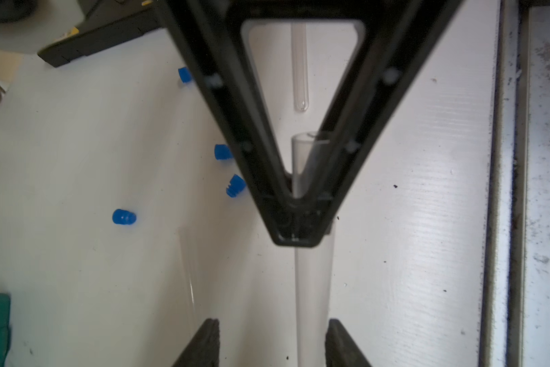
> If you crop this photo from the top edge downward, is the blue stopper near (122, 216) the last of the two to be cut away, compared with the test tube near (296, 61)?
yes
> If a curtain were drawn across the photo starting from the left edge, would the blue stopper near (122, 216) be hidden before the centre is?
yes
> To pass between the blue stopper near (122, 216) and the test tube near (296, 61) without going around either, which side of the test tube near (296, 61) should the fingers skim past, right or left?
left
